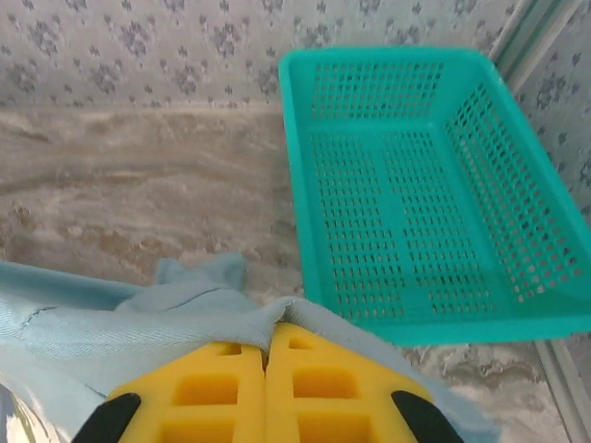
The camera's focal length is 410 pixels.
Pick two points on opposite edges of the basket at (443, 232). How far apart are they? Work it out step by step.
Real span ≈ 26.1 cm
Opposite edges: (294, 207), (560, 181)
Span in pixels = √((560 − 294)² + (207 − 181)²) = 267 px
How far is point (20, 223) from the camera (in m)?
0.473
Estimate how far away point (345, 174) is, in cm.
52.1
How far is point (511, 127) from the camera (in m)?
0.442
